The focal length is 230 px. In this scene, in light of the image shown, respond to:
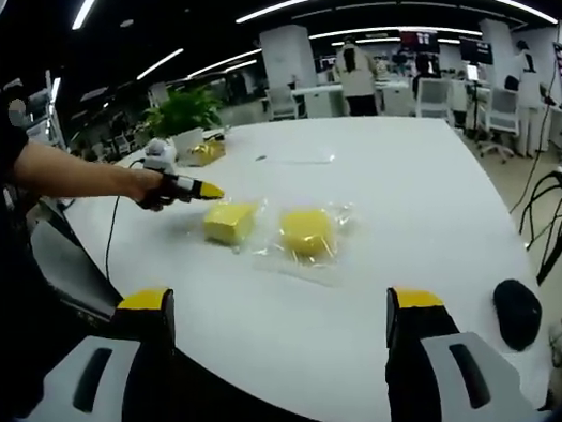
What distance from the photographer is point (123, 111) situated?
4.186m

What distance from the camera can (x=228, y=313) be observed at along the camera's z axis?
27.5 centimetres

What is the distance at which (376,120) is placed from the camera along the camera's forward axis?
3.072 feet

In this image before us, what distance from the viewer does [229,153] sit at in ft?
2.937

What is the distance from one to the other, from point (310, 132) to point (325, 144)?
0.209 metres

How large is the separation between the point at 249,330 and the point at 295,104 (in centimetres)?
345.6

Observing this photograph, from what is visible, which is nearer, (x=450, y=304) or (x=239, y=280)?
(x=450, y=304)

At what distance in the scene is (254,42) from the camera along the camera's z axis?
15.010 feet

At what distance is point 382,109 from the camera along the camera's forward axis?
2.626 metres

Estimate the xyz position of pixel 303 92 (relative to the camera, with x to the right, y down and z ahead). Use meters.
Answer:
(0.335, -1.732, 2.996)

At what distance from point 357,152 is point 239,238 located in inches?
17.84

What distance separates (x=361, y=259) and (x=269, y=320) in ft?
0.504

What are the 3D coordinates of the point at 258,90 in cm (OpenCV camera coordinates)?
(-58.3, -310.1, 524.5)

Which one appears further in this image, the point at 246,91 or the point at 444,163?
the point at 246,91

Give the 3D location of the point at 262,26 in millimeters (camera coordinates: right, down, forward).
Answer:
(-444, -4482, 4160)

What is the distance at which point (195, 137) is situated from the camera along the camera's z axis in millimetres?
944

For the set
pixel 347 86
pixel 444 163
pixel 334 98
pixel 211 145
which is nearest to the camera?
pixel 444 163

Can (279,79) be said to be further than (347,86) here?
Yes

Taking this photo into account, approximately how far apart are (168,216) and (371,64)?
2.761 meters

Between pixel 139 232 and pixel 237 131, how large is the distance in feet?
3.184

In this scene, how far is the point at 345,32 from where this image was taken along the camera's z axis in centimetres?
433.3

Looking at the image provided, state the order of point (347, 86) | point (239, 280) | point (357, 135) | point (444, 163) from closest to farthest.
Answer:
point (239, 280)
point (444, 163)
point (357, 135)
point (347, 86)

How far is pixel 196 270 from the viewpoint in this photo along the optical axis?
0.355 metres
